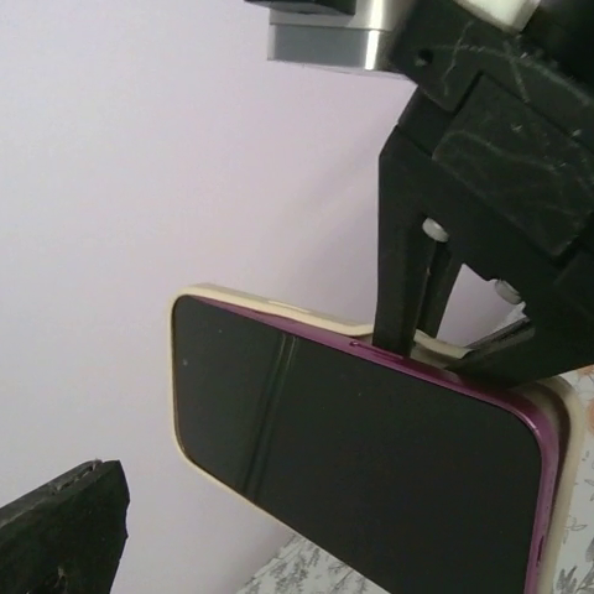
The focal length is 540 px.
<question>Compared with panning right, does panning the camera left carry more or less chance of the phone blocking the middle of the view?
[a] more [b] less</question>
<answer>b</answer>
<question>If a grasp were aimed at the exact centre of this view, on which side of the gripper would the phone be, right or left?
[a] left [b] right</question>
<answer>b</answer>
